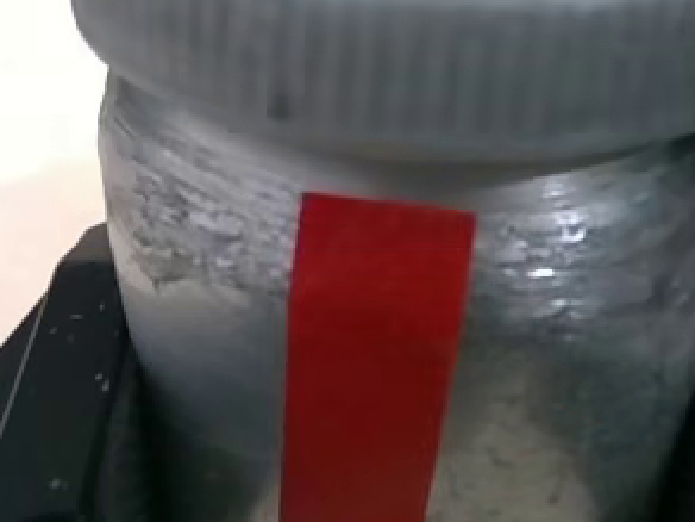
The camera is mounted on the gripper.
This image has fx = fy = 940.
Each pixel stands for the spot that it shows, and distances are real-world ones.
How much distance lies between the spot at pixel 260,446 and the spot at pixel 555,308, point to point? No need to be exact.
Answer: 2cm.
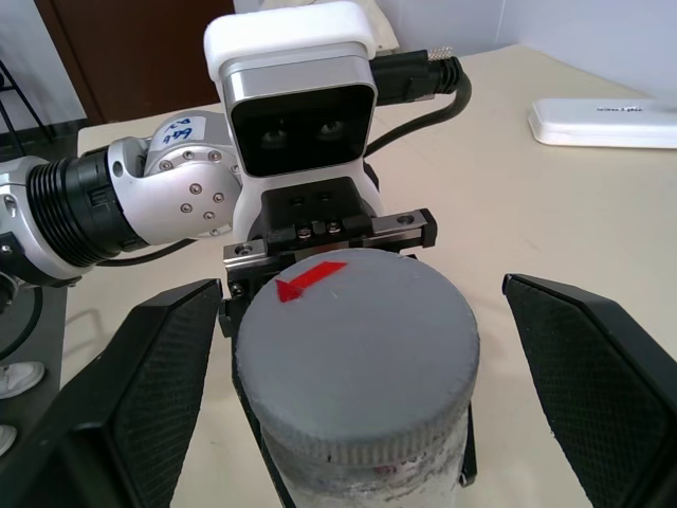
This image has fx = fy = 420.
How much distance lies between the spot at pixel 349,75 and the spot at pixel 325,398, point to point?
A: 4cm B: 8cm
Answer: B: 8cm
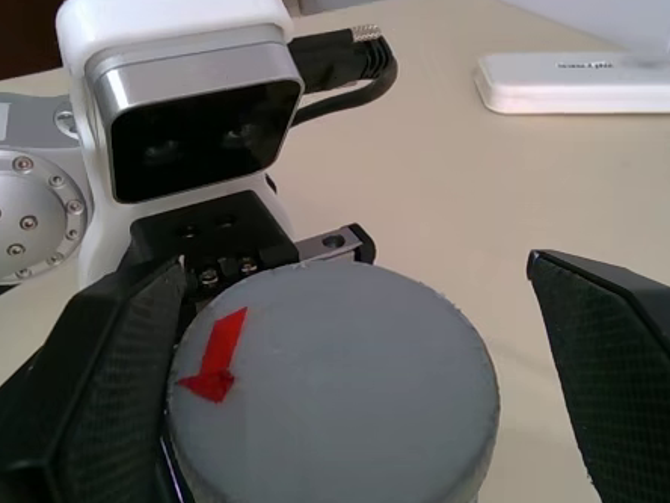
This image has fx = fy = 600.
How much distance lies between the spot at pixel 574,278 and the spot at pixel 592,94, point to point?
A: 33cm B: 49cm
Answer: B: 49cm
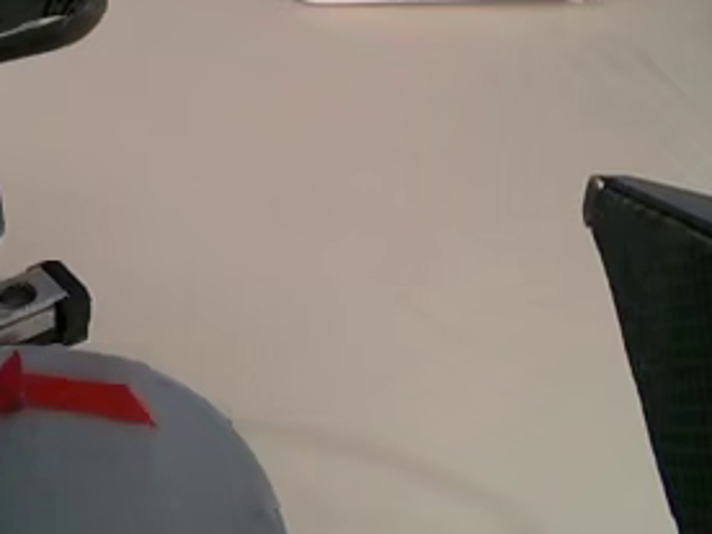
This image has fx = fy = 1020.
How much distance lies between the spot at pixel 34,426 and the spot at pixel 486,501, point to point?
A: 24cm B: 14cm C: 8cm D: 42cm
Answer: A: 24cm
